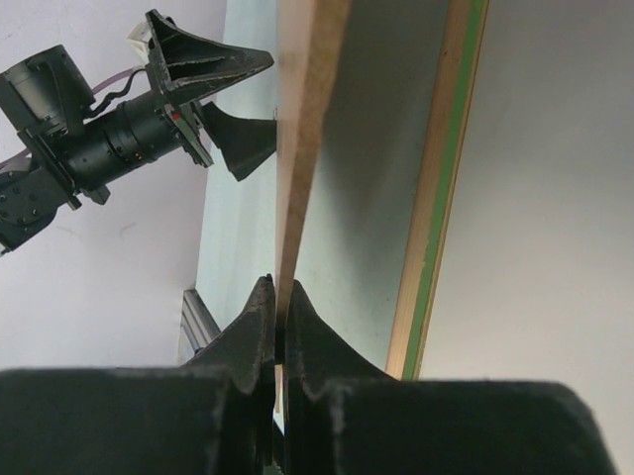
I'd like the distance from the camera to point (595, 322). No need to be exact.
=> 174 mm
camera to point (522, 142) distance pls
No need to be exact.
=> 206 mm
Say the depth of point (227, 397). No need to be exact.
=> 33 mm
1000 mm — is point (79, 303) closer than that to the camera?
=> yep
From the camera, how far is point (586, 71)? No need to be exact.
=> 182 mm
Which one is more distant from the lens: point (388, 304) or point (632, 324)?
=> point (388, 304)
